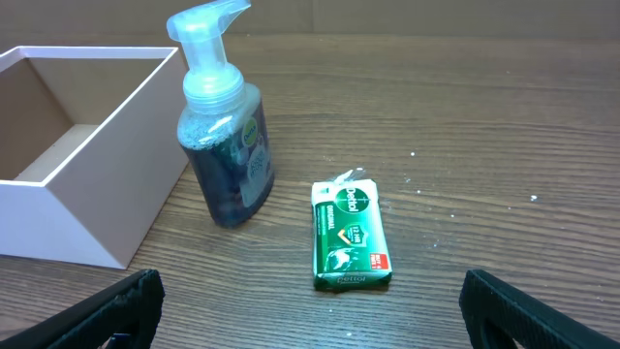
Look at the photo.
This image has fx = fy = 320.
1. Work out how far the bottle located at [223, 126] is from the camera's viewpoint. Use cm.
The camera is 22.1cm from the bottle located at [223, 126].
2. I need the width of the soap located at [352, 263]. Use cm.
5.1cm or so.
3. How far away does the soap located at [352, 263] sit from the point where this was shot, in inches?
That's 8.7in.
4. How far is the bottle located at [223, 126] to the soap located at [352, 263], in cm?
Best guess: 13.2cm.
